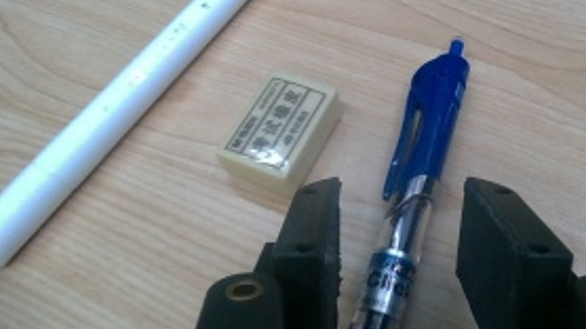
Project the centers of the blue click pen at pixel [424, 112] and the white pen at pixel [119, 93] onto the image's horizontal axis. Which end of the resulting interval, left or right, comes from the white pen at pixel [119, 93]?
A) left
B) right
A)
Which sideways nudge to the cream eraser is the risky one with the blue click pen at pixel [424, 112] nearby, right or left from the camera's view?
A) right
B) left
A)
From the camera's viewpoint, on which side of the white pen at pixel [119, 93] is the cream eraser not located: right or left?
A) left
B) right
A)
